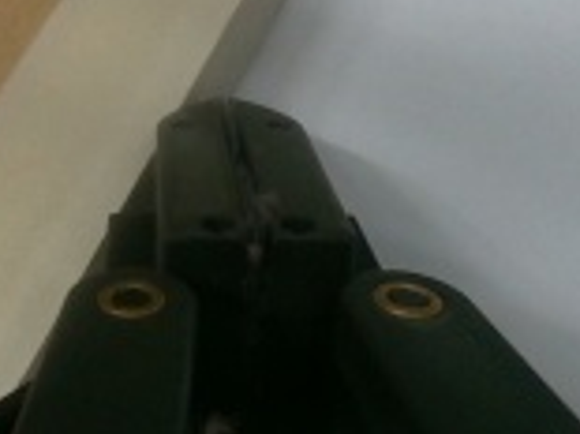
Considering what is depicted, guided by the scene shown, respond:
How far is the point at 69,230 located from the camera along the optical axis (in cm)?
8.9

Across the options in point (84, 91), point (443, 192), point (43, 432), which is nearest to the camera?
point (43, 432)

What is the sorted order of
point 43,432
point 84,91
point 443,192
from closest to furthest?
1. point 43,432
2. point 84,91
3. point 443,192

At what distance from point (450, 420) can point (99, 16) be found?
0.065m

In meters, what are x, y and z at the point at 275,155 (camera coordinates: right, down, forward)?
(-0.002, -0.007, 0.086)

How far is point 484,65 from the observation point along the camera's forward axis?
0.407 feet

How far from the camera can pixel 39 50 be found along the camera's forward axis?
100 millimetres

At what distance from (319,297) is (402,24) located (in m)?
0.063

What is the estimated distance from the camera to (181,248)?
0.074m

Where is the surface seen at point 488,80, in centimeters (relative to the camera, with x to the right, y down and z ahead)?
(2.8, -2.0, 12.3)

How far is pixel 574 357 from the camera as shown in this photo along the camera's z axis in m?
0.111

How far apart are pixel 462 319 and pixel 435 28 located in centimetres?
6.6

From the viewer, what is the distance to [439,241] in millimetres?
115

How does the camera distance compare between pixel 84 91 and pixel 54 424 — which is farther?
pixel 84 91

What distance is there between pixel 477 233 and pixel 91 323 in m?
0.064

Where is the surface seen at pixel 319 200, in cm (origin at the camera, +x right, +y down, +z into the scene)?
(0.3, -0.2, 8.0)

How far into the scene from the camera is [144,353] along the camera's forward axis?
0.210 feet

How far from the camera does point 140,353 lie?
0.064 m

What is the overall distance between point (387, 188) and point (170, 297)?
0.177 ft

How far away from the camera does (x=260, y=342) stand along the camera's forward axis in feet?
0.257

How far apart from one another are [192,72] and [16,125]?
2.3cm

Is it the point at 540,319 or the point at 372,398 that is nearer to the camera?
the point at 372,398

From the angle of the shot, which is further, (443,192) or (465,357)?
(443,192)
